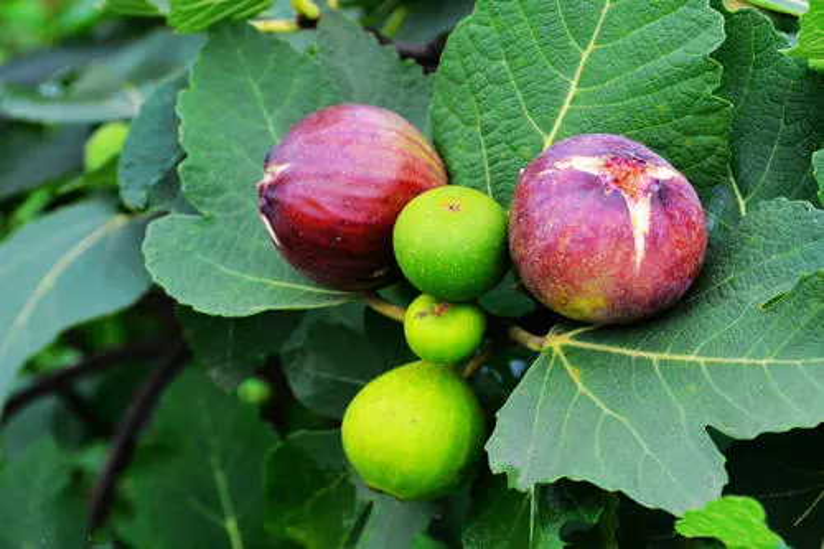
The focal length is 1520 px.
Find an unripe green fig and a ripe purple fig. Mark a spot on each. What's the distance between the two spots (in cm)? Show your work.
Unripe green fig: pixel (414, 431), depth ≈ 39.3 cm
Ripe purple fig: pixel (605, 229), depth ≈ 37.2 cm
Offset across the image ≈ 6.9 cm
Depth offset = 39.3 − 37.2 = 2.1 cm
Total distance = √(offset across the image² + depth offset²) = √(6.9² + 2.1²) = 7.2 cm
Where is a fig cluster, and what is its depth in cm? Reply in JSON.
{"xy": [463, 253], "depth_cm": 39.3}
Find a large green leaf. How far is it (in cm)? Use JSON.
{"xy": [231, 177], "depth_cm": 47.1}
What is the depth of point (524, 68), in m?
0.43
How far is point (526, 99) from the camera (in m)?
0.43
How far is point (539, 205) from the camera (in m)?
0.38
